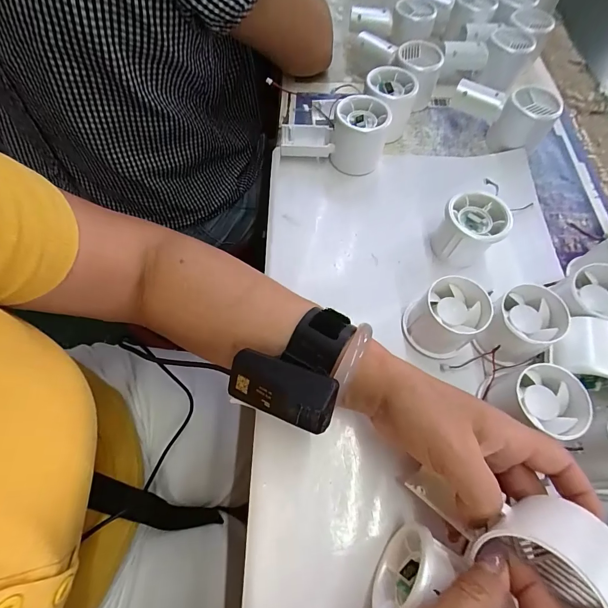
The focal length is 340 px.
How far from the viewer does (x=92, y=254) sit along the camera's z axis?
218mm

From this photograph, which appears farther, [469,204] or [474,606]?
[469,204]

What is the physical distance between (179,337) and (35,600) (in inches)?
6.41

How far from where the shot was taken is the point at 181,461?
0.394 m

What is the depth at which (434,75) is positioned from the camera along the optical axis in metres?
0.410

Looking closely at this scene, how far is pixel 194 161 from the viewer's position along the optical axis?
48.5 centimetres

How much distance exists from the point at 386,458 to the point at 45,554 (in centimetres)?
21.3

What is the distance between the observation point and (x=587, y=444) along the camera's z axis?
239 mm

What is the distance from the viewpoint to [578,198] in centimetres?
38.3

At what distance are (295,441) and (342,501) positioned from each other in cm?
5.4

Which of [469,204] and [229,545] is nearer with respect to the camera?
[469,204]

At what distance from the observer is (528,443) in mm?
199

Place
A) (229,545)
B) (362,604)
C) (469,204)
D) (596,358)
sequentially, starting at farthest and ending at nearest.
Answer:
(229,545) → (469,204) → (596,358) → (362,604)

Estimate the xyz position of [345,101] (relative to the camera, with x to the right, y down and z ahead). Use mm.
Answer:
(44, -215, 365)

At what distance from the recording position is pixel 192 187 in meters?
0.508

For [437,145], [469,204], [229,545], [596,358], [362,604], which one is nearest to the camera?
[362,604]

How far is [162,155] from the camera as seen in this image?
442 mm

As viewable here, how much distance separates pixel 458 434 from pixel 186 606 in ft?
1.102

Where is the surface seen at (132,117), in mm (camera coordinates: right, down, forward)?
(-195, -211, 389)

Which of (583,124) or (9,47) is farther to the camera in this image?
(583,124)

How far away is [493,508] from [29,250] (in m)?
0.277

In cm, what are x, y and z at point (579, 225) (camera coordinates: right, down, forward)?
(29.4, -8.4, 36.6)

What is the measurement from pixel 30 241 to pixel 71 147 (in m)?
0.315
